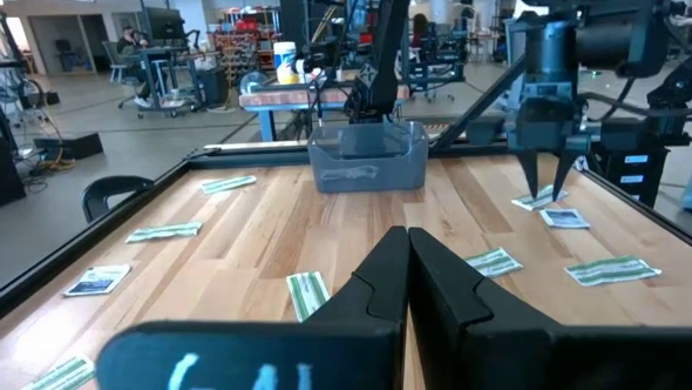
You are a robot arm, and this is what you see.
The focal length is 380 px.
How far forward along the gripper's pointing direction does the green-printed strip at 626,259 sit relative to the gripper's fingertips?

26.8 cm

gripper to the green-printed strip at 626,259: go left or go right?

right

